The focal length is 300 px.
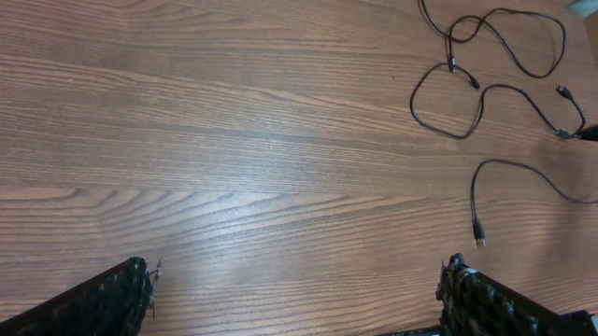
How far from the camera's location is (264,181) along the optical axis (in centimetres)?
43.6

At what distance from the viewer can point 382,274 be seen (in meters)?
0.465

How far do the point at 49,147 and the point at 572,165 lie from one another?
0.971 metres

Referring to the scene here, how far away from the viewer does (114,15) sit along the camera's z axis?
0.418 m

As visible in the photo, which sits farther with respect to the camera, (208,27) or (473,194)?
(473,194)

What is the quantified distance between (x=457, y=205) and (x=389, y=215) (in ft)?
0.488

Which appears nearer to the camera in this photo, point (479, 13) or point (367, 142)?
point (367, 142)

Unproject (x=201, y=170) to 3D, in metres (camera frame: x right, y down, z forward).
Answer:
(-0.133, 0.003, 0.410)

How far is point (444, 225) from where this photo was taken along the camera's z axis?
0.525 metres

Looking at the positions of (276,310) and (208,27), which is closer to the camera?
(276,310)

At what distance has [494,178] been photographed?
591 mm

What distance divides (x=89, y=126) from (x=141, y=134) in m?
0.060

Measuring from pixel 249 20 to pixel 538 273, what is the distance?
2.297 ft

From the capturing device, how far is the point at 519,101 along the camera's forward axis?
26.43 inches

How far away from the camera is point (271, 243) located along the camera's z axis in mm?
420

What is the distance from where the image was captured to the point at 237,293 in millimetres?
391

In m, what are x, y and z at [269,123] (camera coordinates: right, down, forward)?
(-0.046, -0.068, 0.459)

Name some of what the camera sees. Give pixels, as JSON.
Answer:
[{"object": "cables", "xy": [483, 99]}]
